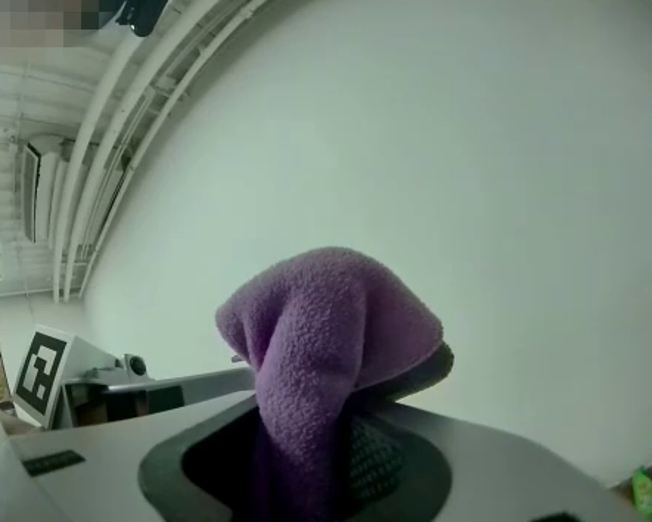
Distance of the purple cloth at pixel (320, 353) from the lens?
72 mm
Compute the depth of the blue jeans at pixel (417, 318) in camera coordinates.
no blue jeans in view
Not the pixel distance, the real one: how far is the spot at (322, 140) from the spot at (472, 179)?
448 mm
